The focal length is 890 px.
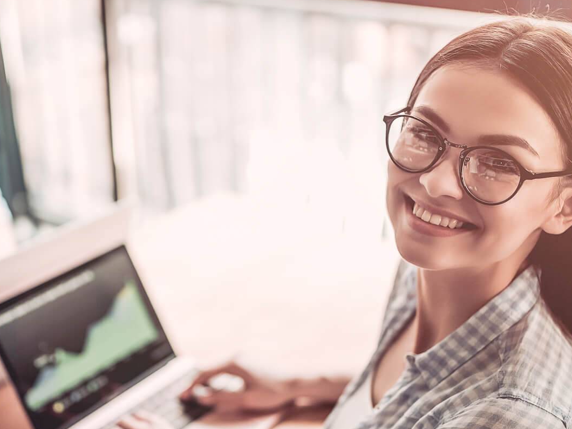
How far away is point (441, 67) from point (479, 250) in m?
0.23

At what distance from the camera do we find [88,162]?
151 inches

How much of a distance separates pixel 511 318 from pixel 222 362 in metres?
0.58

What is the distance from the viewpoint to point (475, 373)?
1.09 m

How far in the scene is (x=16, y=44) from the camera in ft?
12.1

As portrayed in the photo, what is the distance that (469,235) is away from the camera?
1.10 meters

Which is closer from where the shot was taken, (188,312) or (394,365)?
(394,365)

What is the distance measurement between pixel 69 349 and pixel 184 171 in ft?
6.83

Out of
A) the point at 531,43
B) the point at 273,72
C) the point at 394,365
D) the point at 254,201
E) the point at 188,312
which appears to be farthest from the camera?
the point at 273,72

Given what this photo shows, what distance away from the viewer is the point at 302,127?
321 centimetres

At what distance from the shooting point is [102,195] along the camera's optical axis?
12.6 ft

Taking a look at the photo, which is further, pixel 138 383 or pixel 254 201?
pixel 254 201

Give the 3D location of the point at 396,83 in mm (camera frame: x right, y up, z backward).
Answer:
(350, 417, -2931)

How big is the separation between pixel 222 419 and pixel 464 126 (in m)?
0.67

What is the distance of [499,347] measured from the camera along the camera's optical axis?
3.60ft

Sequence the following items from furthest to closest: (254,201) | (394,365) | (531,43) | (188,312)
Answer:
(254,201) > (188,312) > (394,365) > (531,43)

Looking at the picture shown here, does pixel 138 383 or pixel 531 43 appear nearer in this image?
pixel 531 43

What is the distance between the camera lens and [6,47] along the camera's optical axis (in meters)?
3.63

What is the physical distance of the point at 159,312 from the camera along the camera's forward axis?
5.86 feet

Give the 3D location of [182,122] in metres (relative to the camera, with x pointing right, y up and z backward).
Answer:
(-0.40, 0.35, -3.45)

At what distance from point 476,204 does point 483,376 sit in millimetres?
203

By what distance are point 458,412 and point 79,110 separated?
2.98 m

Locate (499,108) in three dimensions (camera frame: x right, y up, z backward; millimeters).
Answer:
(241, 119, -1053)
